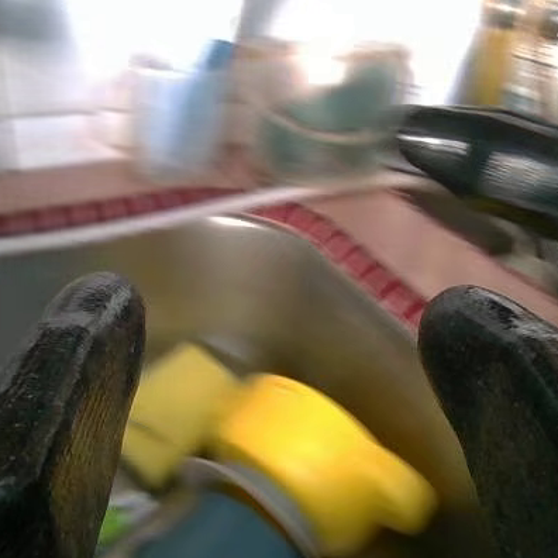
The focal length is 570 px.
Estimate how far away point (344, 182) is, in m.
0.385
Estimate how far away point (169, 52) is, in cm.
35.9
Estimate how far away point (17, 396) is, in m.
0.065
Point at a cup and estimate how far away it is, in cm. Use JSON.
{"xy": [319, 465], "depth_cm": 28.3}
